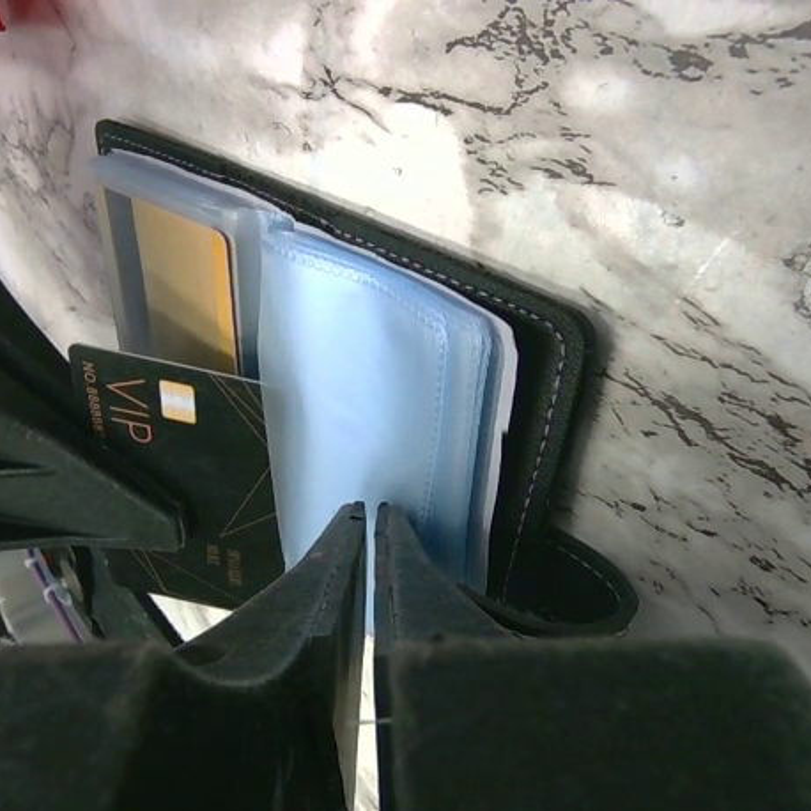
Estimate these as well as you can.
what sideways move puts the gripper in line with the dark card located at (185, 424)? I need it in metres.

Laterally, the dark card located at (185, 424) lies away from the gripper tips by 0.047 m left.

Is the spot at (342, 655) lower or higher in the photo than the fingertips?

The spot at (342, 655) is lower in the photo.

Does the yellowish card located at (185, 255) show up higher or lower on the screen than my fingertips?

The yellowish card located at (185, 255) is higher in the photo.

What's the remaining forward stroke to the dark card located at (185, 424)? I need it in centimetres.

The forward distance from the fingertips along the approach axis to the dark card located at (185, 424) is 3.0 cm.

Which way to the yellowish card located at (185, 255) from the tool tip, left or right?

Measured against the claw, the yellowish card located at (185, 255) lies left.

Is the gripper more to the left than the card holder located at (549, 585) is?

yes

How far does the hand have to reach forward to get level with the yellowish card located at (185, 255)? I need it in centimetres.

The forward offset of the yellowish card located at (185, 255) from the gripper's fingertips along the gripper's axis is 5.4 cm.

